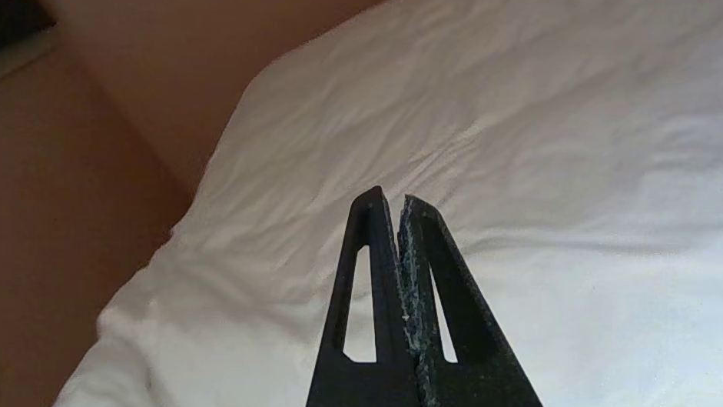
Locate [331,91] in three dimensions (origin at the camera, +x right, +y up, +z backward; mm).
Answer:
(-80, 295, -1344)

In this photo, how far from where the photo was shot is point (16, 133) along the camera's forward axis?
1.793m

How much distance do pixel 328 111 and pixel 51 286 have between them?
1135 mm

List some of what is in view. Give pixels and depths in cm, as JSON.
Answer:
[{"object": "duvet", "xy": [559, 184], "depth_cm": 64.4}]

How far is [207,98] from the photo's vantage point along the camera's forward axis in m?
2.560

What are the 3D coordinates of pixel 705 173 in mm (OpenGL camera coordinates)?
(390, 34, -561)

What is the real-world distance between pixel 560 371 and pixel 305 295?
0.351m

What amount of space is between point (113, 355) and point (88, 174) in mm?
1621

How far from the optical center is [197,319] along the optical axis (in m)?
0.676

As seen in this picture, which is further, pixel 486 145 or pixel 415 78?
pixel 415 78

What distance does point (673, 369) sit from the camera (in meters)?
0.513

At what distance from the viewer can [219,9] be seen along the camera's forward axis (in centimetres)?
235.1

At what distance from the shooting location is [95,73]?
239.6 centimetres

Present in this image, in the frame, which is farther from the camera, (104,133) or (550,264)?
(104,133)

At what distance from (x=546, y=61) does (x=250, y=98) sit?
41.00 inches

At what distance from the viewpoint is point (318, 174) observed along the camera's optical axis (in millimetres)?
994

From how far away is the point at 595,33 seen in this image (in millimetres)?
919

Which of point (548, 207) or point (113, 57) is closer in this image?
point (548, 207)
